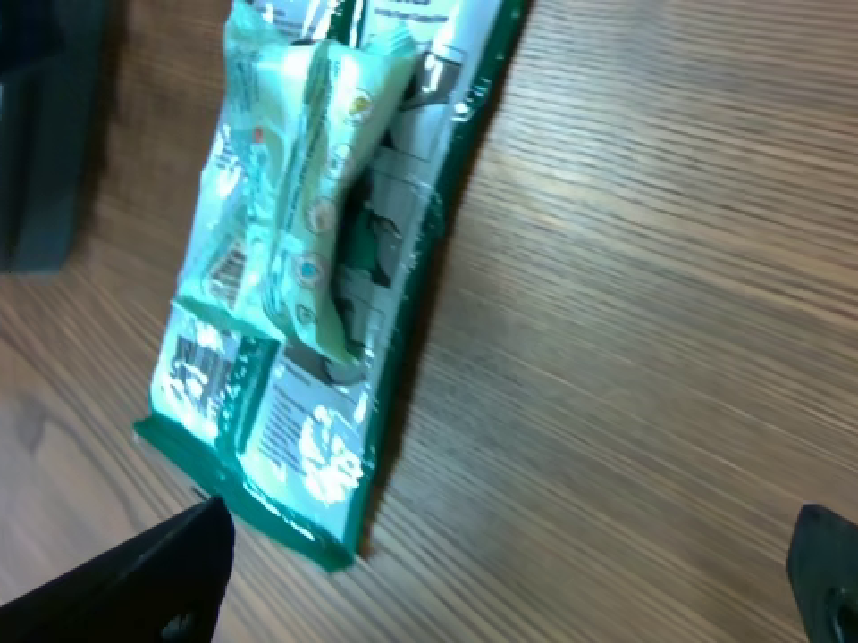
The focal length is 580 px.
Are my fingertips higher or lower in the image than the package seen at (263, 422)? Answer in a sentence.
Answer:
The fingertips are lower in the image.
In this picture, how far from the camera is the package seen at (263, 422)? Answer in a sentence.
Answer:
The camera is 24.8 cm from the package seen at (263, 422).
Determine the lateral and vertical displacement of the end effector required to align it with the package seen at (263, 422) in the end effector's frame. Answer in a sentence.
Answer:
Aligning the claw with the package seen at (263, 422) in gripper coordinates takes 10.7 cm left and 7.2 cm down.
